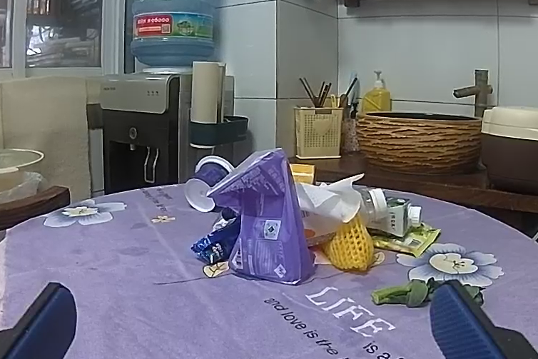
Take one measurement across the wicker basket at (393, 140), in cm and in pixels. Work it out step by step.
Physical size ~ 14.3 cm
Opposite edges: (416, 172), (420, 114)
Apparent size = sqrt((420 - 416)**2 + (172 - 114)**2) = 58 px
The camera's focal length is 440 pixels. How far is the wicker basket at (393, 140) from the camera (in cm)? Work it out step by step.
Depth = focal length * physical size / apparent size = 440 * 14.3 / 58 = 108.5 cm
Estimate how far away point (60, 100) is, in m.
1.22
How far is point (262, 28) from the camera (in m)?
1.26
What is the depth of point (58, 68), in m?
1.31
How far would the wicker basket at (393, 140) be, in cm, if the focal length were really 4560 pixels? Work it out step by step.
Depth = focal length * physical size / apparent size = 4560 * 14.3 / 58 = 1124.3 cm
